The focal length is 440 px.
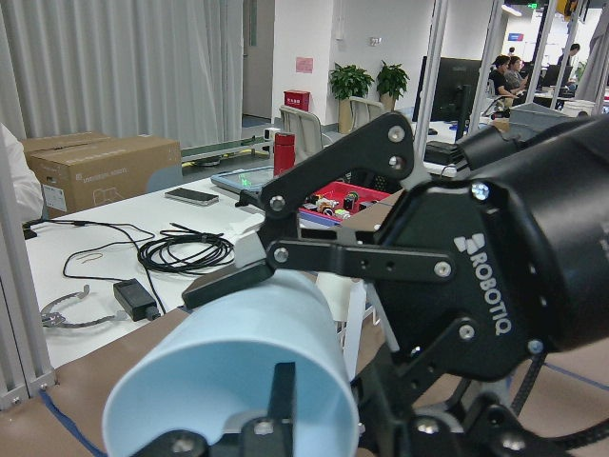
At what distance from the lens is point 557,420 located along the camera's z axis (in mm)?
549

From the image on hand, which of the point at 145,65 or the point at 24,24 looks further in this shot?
the point at 145,65

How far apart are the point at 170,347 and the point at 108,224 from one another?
3.846 ft

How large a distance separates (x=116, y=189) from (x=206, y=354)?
302.6 cm

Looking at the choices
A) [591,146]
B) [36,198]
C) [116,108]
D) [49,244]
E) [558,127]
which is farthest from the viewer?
[116,108]

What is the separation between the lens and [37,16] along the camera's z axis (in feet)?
9.964

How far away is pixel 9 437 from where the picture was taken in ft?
1.548

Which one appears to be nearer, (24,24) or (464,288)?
(464,288)

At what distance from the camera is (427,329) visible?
166mm

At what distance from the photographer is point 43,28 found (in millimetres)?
3080

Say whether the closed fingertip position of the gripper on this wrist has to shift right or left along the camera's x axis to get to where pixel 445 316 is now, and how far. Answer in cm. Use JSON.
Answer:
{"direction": "right", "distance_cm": 3.9}

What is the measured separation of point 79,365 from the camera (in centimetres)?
57.8

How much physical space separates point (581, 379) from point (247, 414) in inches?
25.03

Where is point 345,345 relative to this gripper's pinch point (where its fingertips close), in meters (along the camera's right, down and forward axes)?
(0.035, 0.083, 0.380)

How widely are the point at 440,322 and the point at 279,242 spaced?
2.64 inches

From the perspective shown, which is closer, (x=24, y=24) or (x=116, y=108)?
(x=24, y=24)

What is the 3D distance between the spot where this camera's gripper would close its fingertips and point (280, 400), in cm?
3.8

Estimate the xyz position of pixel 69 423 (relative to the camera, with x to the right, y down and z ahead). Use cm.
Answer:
(-26.6, 21.6, 49.3)

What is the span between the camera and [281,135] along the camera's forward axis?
1.350m

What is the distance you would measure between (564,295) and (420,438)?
6.8cm

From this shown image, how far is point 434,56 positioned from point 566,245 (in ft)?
4.116

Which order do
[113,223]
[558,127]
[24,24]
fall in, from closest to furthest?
[558,127] < [113,223] < [24,24]

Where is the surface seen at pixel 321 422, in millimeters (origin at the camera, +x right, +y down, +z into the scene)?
(5, 69, 160)

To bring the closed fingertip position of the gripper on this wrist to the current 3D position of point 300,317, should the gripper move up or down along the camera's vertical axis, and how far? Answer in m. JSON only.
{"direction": "up", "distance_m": 0.027}

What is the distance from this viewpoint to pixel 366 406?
171 millimetres

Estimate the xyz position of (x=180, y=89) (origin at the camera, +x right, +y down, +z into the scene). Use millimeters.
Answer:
(-1181, -1319, 4119)

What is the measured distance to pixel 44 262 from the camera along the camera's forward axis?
0.981 metres
